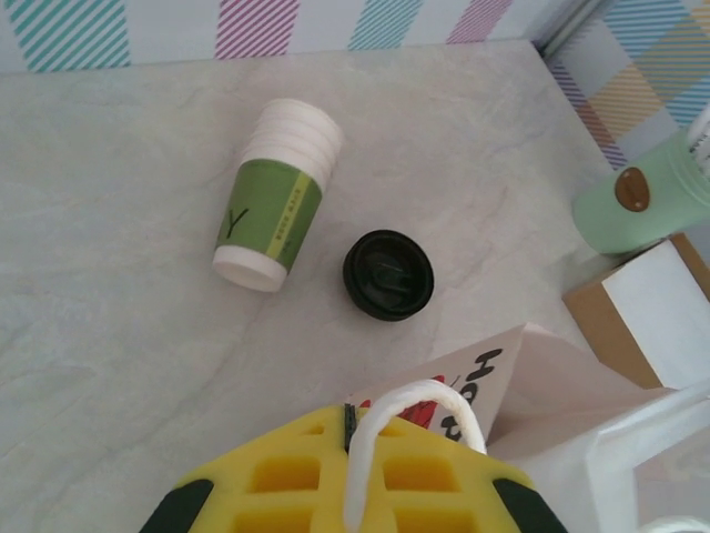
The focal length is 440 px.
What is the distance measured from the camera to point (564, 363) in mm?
156

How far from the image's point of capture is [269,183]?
360 mm

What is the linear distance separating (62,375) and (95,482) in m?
0.081

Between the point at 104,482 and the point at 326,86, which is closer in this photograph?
the point at 104,482

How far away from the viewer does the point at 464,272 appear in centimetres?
49.7

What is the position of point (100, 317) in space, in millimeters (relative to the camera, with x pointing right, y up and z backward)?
(-199, -39, -347)

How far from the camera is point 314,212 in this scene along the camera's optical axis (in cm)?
39.2

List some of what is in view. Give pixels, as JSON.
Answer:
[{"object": "gift bag", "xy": [533, 378]}]

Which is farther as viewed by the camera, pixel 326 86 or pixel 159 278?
pixel 326 86

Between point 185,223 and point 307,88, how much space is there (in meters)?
0.232

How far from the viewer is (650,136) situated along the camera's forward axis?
0.696m

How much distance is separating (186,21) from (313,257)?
0.263 m

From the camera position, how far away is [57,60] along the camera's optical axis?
0.402 metres

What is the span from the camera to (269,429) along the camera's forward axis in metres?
0.361

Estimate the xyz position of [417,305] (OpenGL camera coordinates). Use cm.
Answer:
(6.5, -3.6, -41.5)

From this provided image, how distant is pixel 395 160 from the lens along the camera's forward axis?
52.3 centimetres

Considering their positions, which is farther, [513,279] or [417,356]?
[513,279]

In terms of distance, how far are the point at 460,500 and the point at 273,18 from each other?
51.7cm
